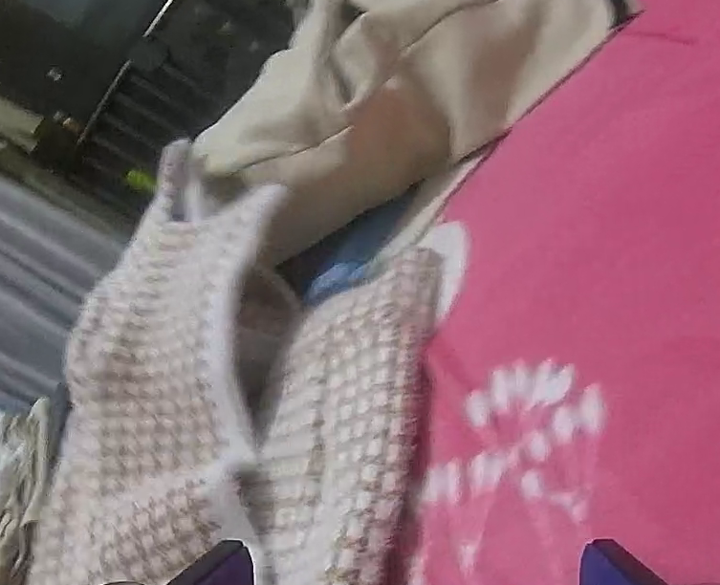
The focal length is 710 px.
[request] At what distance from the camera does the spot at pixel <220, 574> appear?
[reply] 11.2 centimetres.
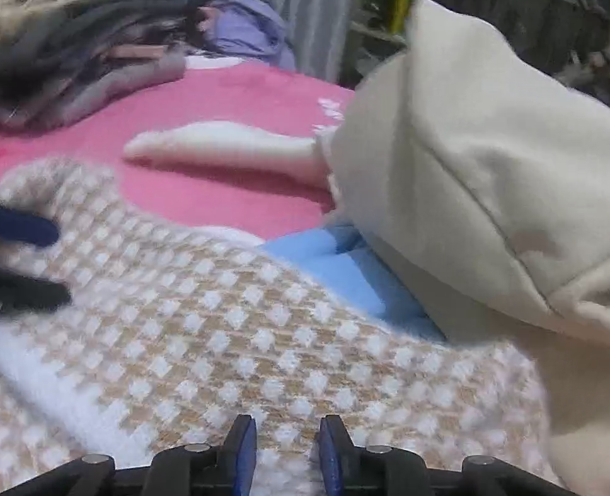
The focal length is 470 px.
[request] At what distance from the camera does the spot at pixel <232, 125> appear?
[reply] 34.5 centimetres.
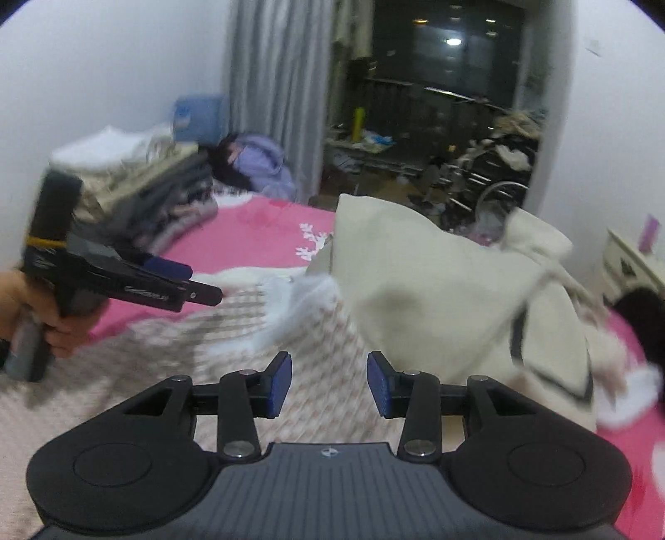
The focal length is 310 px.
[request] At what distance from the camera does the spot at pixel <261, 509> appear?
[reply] 3.9 centimetres.
